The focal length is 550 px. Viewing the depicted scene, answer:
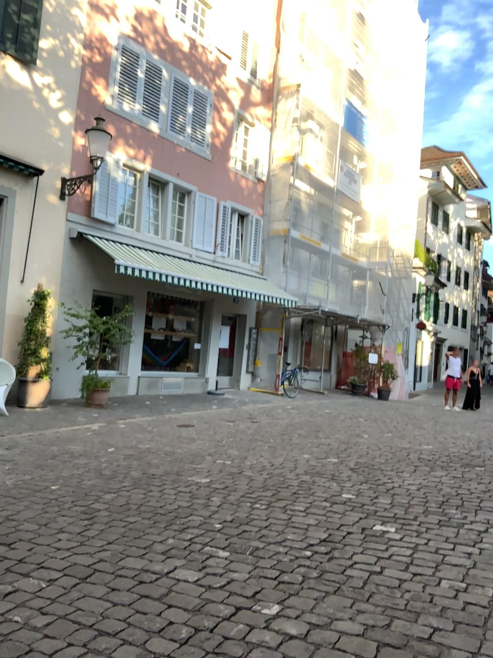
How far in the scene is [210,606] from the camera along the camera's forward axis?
258 cm

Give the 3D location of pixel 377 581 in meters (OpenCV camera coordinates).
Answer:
(0.69, 1.36, 2.88)

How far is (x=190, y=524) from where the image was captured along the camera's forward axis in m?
3.75

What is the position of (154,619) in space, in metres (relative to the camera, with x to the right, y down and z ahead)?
(-0.41, 1.33, 2.46)

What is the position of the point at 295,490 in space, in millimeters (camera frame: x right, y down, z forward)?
(415, 1408, 4570)

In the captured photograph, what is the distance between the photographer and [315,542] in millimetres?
3443

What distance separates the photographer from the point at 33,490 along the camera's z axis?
4.38 metres

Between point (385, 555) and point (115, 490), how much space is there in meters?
2.24

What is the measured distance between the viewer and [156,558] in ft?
10.4

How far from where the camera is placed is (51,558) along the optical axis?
10.4 ft

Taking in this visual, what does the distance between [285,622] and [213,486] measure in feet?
7.51

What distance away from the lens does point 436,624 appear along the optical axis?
2.39m

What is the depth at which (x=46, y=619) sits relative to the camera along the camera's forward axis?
8.13ft

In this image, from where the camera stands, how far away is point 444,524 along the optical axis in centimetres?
385
